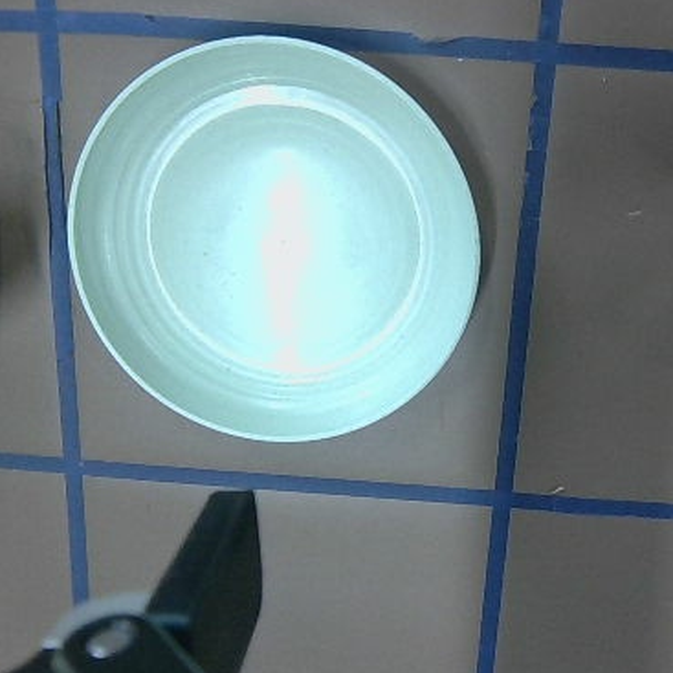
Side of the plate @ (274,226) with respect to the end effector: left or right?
left
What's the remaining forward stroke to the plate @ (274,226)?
268 mm
